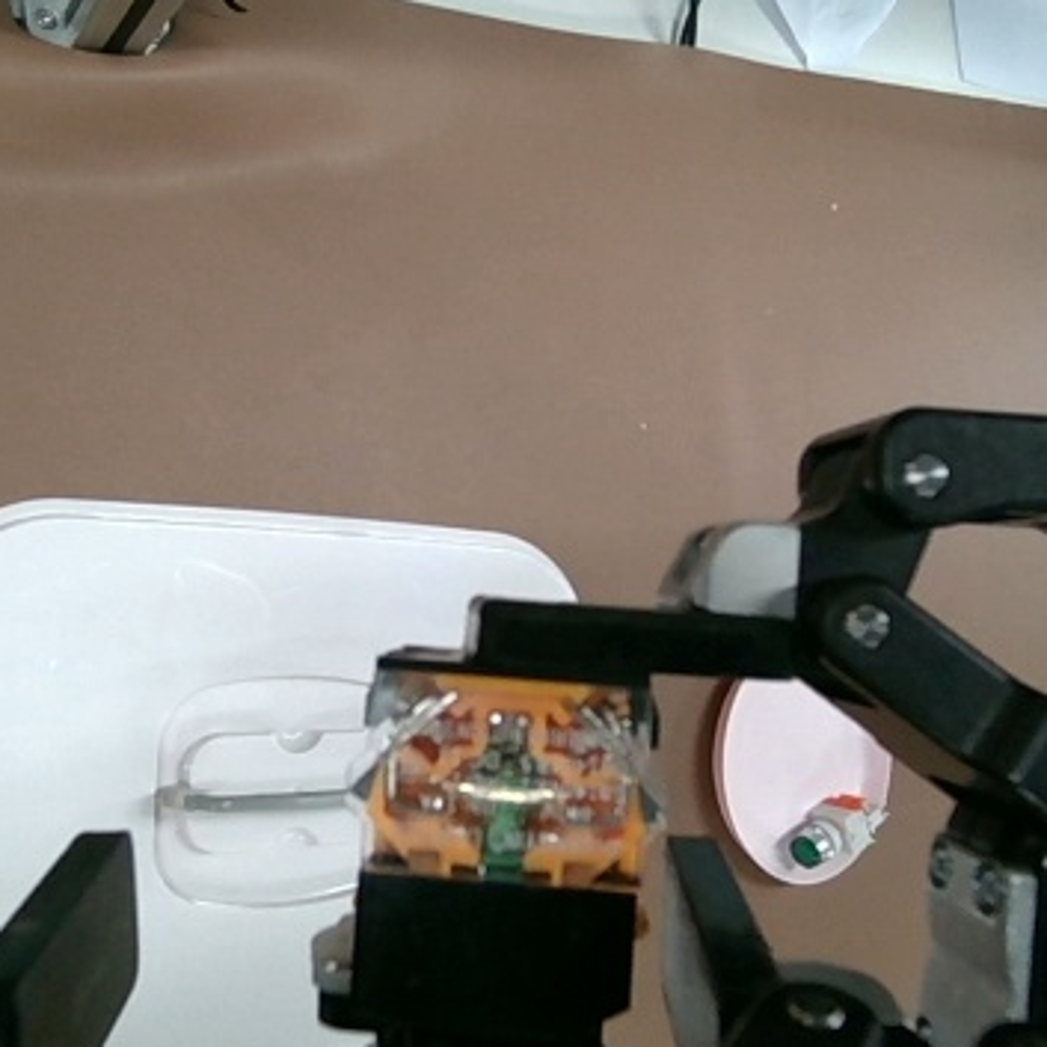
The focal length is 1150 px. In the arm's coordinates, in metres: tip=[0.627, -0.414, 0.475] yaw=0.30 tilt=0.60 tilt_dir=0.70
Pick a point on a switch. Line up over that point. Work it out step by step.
Switch: at (505, 787)
Spot straight below the gripper: (396, 919)
Gap right in the image ≈ 0.003 m
Gap up in the image ≈ 0.020 m
Image right, in the arm's axes = (cos(yaw), sin(yaw)) = (cos(0.30), sin(0.30)) = (0.955, 0.296)
Image up, in the arm's axes = (-sin(yaw), cos(yaw)) = (-0.296, 0.955)
Move = gap right × image right + gap up × image up = 0.003 × (0.955, 0.296) + 0.020 × (-0.296, 0.955) = (-0.003, 0.020) m
Target = tip + move = (0.627, -0.414) + (-0.003, 0.020) = (0.624, -0.394) m
Distance to move = √((-0.003)² + 0.020²) = 0.02022 m
Lined up to begin with (within 0.02 m)? 0.02022 ≥ 0.02, so no
